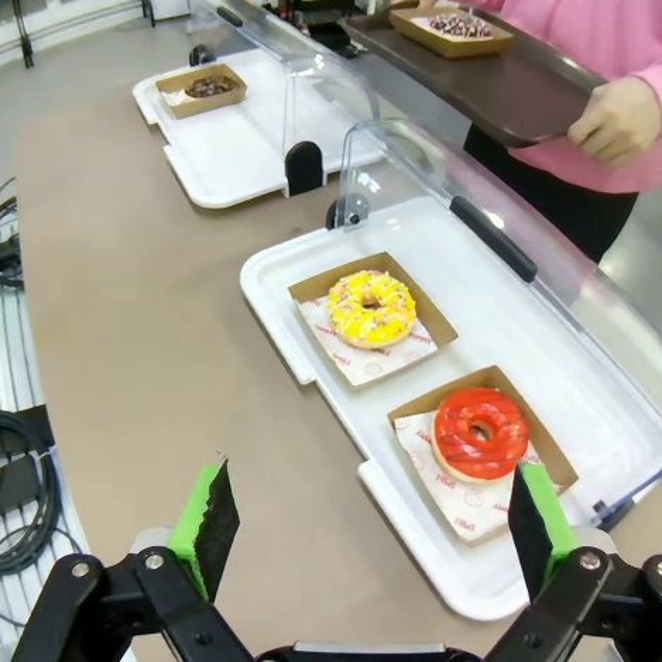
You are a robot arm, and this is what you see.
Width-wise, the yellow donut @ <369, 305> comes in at 92 millimetres.
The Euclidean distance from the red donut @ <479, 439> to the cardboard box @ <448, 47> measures 502 millimetres.
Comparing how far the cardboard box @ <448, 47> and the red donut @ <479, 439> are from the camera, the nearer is the red donut.
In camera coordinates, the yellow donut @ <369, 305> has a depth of 541 millimetres.
